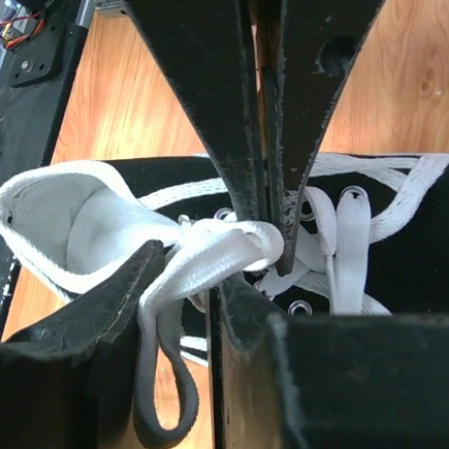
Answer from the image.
The lateral move that lines the hand up with the shoe at column 444, row 232 is 78 mm to the right.
Looking through the camera, the shoe at column 444, row 232 is about 131 mm away.
